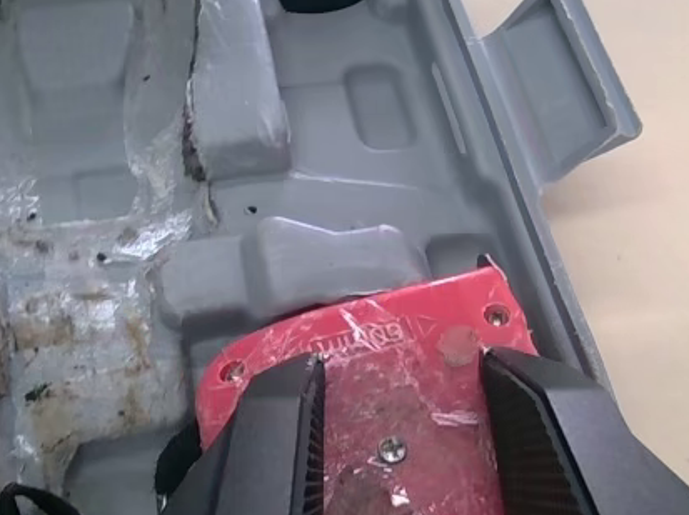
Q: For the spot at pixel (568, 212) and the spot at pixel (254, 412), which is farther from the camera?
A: The spot at pixel (568, 212).
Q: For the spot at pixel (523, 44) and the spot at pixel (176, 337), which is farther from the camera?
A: The spot at pixel (523, 44).
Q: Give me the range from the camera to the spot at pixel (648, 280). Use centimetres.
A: 15.2 cm.
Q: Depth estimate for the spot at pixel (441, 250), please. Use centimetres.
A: 13.9 cm.
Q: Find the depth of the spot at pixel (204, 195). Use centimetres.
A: 14.1 cm.
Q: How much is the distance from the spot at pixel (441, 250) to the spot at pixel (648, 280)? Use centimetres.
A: 5.2 cm.
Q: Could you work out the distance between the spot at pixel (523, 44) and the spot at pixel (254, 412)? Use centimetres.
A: 10.5 cm.
